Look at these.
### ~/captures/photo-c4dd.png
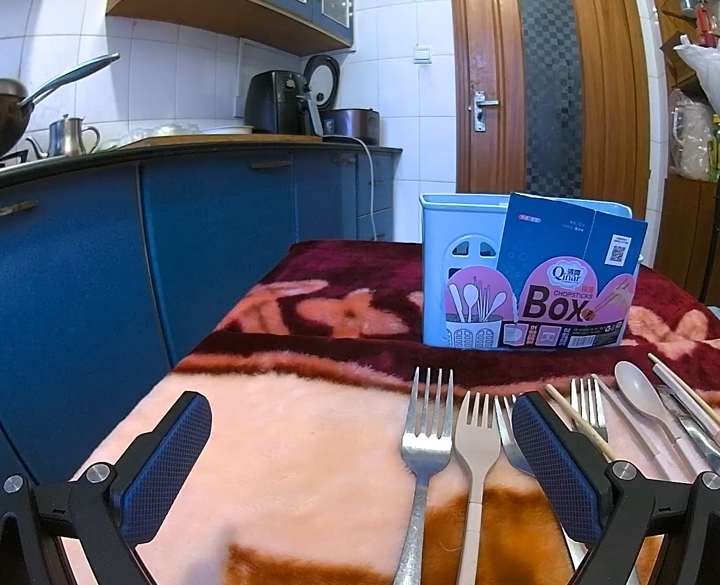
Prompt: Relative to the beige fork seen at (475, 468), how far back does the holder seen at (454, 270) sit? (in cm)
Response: 9.8

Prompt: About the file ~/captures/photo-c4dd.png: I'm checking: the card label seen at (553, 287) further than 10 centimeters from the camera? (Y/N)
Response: Y

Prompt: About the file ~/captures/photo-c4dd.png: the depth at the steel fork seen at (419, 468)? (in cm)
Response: 15.8

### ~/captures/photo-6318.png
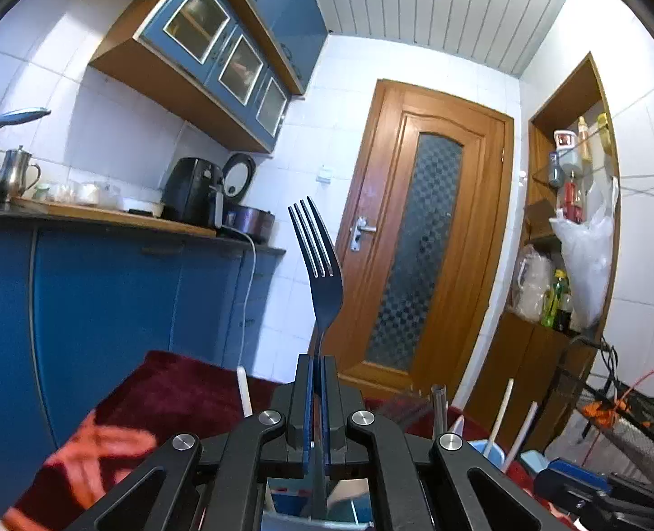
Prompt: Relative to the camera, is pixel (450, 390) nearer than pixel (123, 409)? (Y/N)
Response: N

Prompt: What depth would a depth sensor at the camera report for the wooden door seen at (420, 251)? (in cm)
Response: 137.0

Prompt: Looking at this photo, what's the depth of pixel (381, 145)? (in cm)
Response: 139.4

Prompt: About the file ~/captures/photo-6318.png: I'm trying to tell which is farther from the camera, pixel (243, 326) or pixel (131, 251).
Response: pixel (243, 326)

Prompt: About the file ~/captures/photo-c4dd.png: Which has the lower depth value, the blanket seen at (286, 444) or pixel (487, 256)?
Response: blanket seen at (286, 444)

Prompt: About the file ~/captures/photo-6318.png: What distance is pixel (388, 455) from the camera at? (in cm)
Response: 5.9

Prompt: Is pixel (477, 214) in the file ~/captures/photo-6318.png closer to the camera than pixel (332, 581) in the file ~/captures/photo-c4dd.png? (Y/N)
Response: N

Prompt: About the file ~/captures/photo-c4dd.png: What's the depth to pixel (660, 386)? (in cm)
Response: 19.0

